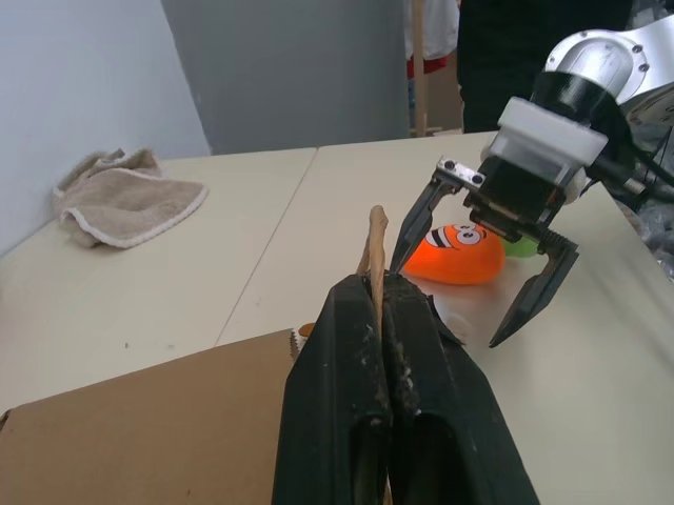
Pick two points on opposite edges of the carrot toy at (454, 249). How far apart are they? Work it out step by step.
Real size ~ 4.9 cm
Edge pixels: (454, 225), (454, 283)
Size in pixels = 283 - 225 = 58 px
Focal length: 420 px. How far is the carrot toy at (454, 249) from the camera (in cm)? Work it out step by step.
Depth = focal length * real size / size in pixels = 420 * 4.9 / 58 = 35.5 cm
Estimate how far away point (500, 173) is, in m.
0.217
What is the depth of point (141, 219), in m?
0.552
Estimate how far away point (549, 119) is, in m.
0.196
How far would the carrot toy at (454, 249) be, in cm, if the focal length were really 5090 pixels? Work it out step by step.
Depth = focal length * real size / size in pixels = 5090 * 4.9 / 58 = 430.0 cm
